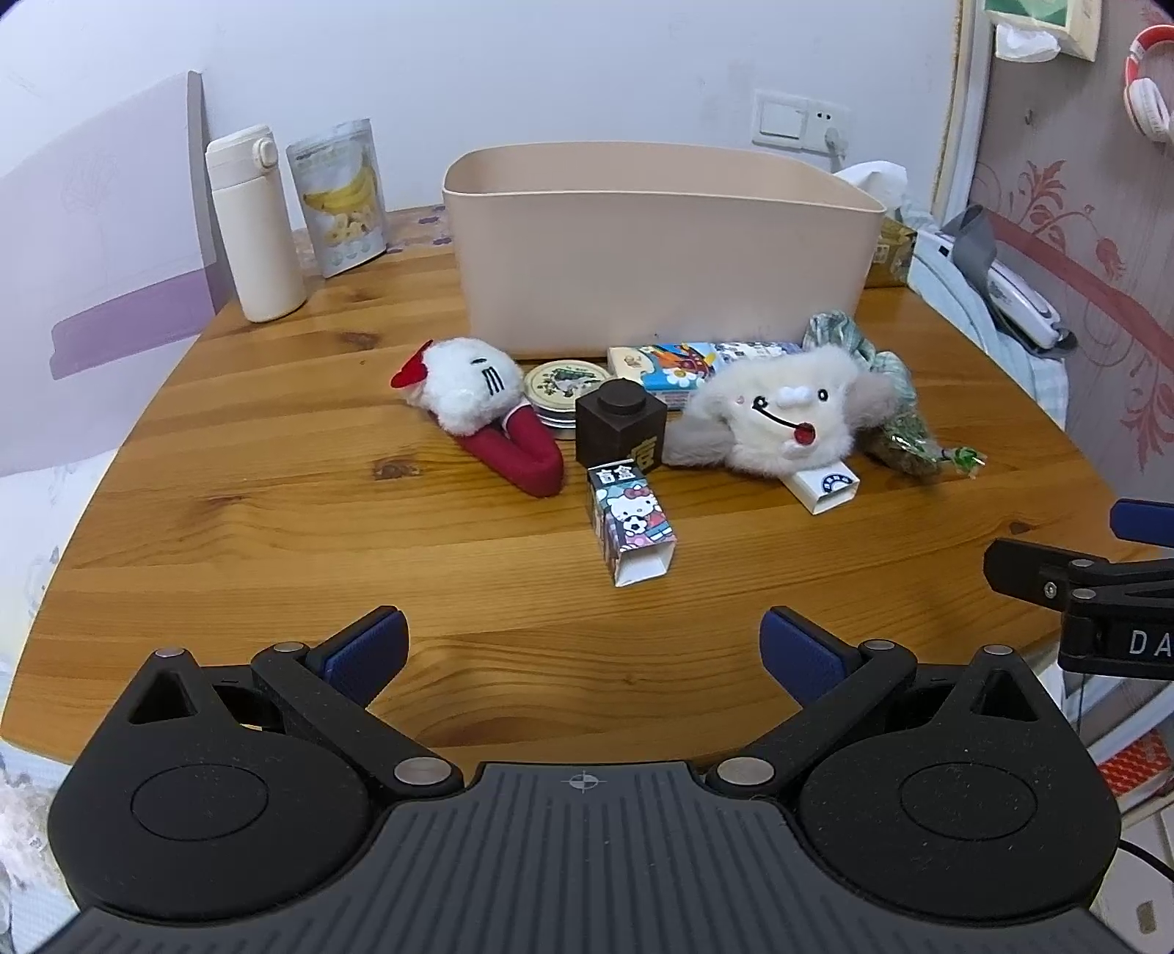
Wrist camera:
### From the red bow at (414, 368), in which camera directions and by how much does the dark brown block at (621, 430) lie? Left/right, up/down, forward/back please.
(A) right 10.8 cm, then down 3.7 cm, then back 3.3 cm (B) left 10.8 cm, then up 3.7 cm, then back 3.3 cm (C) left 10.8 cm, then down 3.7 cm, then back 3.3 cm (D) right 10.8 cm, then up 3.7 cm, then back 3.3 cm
A

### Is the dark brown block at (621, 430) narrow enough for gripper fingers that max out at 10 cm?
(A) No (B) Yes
B

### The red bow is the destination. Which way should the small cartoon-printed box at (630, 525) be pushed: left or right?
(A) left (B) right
A

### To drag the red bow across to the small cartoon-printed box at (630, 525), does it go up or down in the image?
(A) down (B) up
A

